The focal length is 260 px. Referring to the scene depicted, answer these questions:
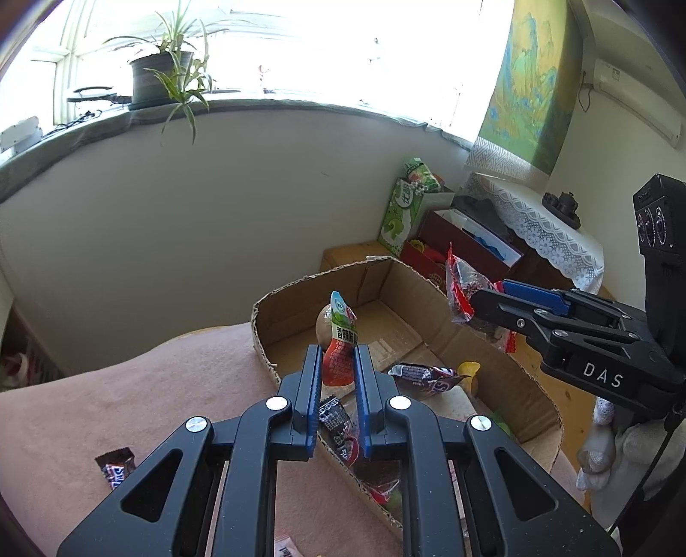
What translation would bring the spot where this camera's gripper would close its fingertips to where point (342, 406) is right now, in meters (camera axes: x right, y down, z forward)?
(0.004, 0.064, 0.067)

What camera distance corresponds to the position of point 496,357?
0.686 feet

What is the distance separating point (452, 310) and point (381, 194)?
2.318 feet

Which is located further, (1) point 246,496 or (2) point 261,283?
(2) point 261,283

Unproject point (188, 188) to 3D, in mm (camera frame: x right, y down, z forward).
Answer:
(-310, -201, 459)

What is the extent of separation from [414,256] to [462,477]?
0.77 m

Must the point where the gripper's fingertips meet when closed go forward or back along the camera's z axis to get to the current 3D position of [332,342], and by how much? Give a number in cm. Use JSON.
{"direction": "back", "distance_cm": 1.9}

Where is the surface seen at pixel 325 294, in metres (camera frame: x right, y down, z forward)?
(-0.012, 0.009, 0.251)

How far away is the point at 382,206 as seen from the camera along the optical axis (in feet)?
2.72

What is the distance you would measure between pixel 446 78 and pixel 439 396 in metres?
2.09

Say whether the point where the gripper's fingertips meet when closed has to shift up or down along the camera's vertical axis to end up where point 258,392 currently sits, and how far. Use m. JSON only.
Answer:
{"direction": "down", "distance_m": 0.056}

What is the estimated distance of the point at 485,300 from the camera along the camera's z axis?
14.1cm

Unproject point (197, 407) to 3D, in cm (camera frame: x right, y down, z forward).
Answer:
(-11.7, 10.2, 17.9)

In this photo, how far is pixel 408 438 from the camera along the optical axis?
0.06 m

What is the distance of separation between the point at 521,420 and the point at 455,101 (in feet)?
7.07

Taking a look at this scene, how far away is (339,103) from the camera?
53.6 centimetres

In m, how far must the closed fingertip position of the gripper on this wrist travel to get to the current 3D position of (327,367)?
0.02

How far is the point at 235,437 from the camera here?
67mm

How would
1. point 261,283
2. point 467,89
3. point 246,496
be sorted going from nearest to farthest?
point 246,496, point 261,283, point 467,89

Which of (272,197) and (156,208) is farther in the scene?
(272,197)

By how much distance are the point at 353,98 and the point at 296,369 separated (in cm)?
153.9

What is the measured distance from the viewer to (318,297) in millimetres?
248

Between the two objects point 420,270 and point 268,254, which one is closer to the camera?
point 268,254

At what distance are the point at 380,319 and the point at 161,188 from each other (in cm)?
48.5

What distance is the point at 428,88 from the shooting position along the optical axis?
4.548ft

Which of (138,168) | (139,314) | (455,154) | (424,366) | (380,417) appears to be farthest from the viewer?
(455,154)

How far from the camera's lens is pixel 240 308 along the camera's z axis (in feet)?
2.51
